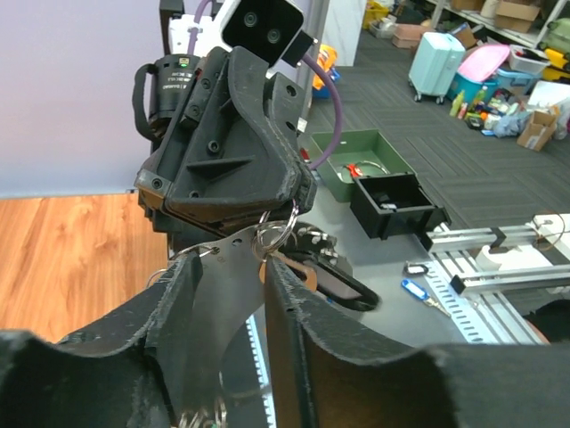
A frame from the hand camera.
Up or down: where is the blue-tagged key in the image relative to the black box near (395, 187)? down
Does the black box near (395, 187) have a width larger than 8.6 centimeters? yes
